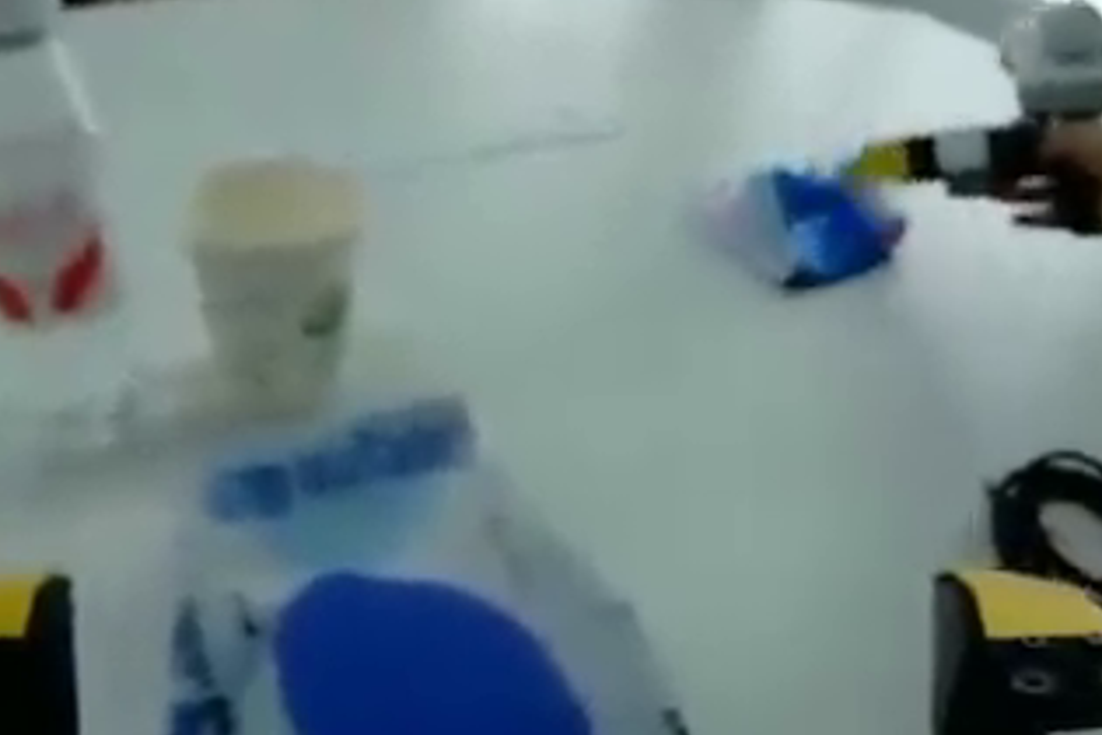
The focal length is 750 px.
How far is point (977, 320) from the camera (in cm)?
39.0
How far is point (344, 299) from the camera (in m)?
0.266
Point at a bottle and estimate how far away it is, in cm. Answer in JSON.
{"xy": [22, 120], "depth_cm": 18.1}
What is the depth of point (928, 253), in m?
0.460
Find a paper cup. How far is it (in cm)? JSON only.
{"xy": [271, 218], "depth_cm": 25.5}
